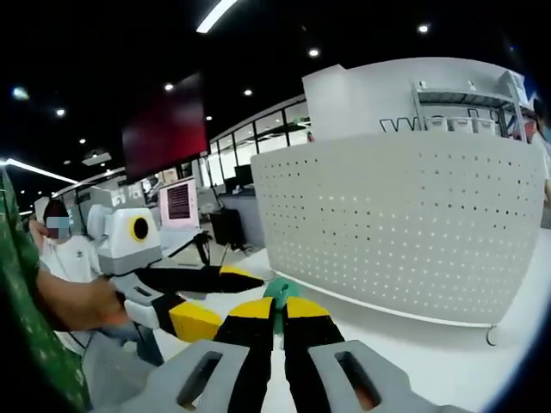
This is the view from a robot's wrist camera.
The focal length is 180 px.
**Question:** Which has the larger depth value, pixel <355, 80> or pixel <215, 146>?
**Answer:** pixel <215, 146>

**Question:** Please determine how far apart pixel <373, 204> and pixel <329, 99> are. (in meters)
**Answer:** about 2.67m

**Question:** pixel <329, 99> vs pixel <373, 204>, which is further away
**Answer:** pixel <329, 99>

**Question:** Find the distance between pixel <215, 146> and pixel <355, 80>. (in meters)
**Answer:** about 4.89m

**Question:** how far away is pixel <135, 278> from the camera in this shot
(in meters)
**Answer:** about 0.12m

